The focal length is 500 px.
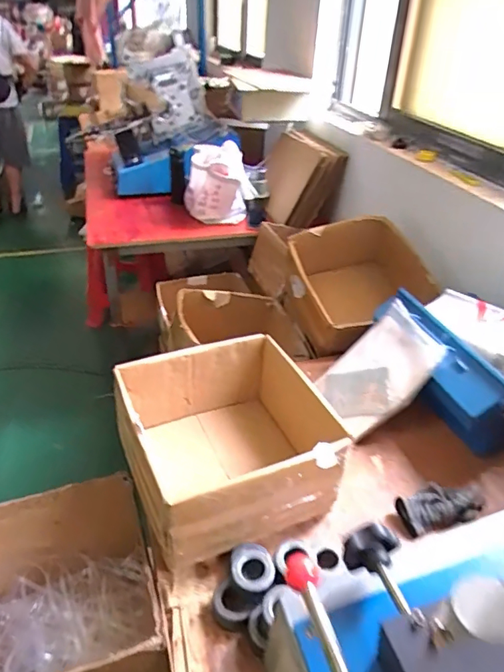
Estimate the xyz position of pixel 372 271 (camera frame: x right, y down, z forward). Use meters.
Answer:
(0.351, -0.189, 1.459)

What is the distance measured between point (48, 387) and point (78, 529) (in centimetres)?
135.0

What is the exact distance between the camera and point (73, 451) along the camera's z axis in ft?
6.31

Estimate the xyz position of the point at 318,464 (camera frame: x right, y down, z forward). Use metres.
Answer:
(0.101, 0.196, 0.759)

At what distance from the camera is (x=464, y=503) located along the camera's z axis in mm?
851

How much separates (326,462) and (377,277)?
82.9 cm

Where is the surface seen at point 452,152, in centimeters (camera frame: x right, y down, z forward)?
(53.3, -48.7, 132.7)

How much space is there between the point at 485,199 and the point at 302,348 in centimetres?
57.6

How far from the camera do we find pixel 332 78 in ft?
5.81

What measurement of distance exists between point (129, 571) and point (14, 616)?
21.8 centimetres

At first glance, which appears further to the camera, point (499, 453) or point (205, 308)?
point (205, 308)

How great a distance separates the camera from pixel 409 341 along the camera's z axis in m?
1.00

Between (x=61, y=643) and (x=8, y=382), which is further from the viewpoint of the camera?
(x=8, y=382)

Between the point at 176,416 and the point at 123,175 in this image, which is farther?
the point at 123,175

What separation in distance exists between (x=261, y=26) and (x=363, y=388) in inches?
87.98

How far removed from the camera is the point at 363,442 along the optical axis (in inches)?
41.84

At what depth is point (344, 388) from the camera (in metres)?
1.06

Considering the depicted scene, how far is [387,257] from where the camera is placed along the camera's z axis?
1405 mm

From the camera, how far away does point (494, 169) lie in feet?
4.07

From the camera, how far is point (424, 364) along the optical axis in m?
0.95

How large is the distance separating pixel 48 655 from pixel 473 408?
2.828ft

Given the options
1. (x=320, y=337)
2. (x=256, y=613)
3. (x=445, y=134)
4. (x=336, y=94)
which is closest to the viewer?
(x=256, y=613)

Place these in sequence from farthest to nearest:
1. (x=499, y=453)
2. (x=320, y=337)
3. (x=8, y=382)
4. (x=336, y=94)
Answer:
1. (x=8, y=382)
2. (x=336, y=94)
3. (x=320, y=337)
4. (x=499, y=453)
